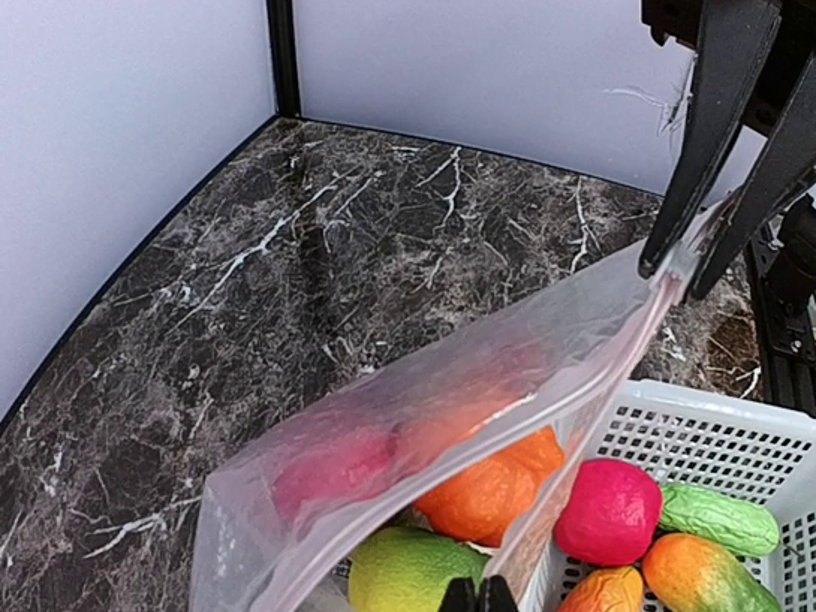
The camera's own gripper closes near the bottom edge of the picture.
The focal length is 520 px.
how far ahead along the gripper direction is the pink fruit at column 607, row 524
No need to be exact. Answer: 16 centimeters
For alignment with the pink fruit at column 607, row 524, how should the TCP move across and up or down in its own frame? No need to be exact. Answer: right by 8 centimeters, down by 15 centimeters
